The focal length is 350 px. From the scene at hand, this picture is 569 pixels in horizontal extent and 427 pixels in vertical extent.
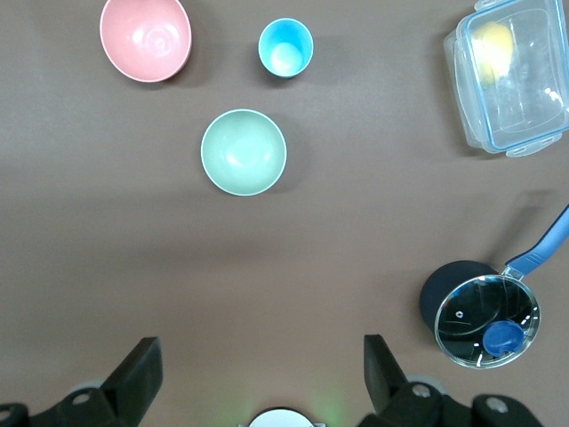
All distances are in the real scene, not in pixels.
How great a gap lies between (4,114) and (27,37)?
13.4cm

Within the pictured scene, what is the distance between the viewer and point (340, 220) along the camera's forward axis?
0.617m

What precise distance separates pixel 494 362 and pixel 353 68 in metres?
0.543

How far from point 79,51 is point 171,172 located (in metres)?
0.242

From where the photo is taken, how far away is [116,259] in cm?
64.1

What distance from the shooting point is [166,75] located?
545mm

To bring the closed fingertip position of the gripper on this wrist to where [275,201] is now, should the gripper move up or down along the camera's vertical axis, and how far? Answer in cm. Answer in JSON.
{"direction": "up", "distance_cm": 8.4}

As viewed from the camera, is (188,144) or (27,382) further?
(27,382)

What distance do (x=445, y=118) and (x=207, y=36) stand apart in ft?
1.366

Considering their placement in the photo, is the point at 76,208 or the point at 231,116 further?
the point at 76,208

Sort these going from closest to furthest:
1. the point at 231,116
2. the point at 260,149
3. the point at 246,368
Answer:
the point at 231,116, the point at 260,149, the point at 246,368

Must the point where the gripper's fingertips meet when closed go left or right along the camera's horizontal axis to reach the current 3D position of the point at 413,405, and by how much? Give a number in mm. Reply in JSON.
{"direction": "right", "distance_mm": 47}

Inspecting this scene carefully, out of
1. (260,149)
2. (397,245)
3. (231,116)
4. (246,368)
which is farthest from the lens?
(246,368)

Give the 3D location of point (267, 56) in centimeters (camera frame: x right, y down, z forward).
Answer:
(-3.1, -24.8, 53.6)

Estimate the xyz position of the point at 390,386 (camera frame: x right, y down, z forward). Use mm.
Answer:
(35, 57, 114)

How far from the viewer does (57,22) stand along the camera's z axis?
21.73 inches

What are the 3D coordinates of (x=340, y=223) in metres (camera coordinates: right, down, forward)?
(0.097, 0.016, 0.619)

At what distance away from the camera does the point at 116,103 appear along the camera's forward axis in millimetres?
579

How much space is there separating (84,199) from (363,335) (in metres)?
0.578

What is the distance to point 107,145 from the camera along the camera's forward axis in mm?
595

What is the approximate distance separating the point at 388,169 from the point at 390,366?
1.680 feet

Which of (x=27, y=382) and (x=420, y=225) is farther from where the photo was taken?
(x=27, y=382)

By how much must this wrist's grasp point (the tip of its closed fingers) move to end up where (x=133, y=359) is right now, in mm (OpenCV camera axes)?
(-46, -6, -37)

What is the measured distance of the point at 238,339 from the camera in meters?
0.673

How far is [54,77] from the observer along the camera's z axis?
571 mm

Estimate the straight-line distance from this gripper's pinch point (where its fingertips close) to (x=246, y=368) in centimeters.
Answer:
58.4

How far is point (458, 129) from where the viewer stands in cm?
57.8
